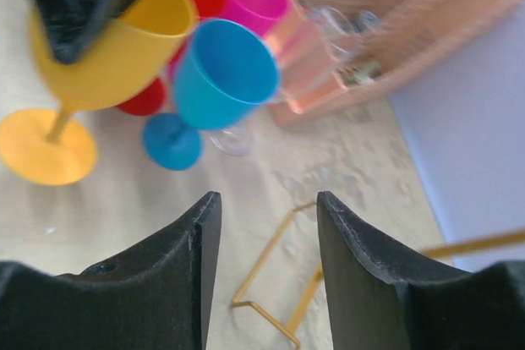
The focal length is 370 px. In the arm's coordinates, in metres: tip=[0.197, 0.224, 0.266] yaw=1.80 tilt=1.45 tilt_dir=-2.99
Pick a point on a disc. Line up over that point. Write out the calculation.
Disc: pixel (53, 164)
Spot straight below the gripper: (121, 297)
Gap right in the picture: about -0.085 m
Gap up in the picture: about 0.081 m
Picture right, in the arm's axes = (cos(yaw), sin(yaw)) = (cos(1.80), sin(1.80)) = (-0.227, 0.974)
Picture up, in the arm's axes = (-sin(yaw), cos(yaw)) = (-0.974, -0.227)
Move = gap right * picture right + gap up * picture up = -0.085 * (-0.227, 0.974) + 0.081 * (-0.974, -0.227) = (-0.060, -0.101) m
Target = tip + move = (0.197, 0.224) + (-0.060, -0.101) = (0.137, 0.123) m
Distance to move = sqrt((-0.060)^2 + (-0.101)^2) = 0.117 m
Lined up before the move (within 0.02 m)? 0.117 >= 0.02, so no
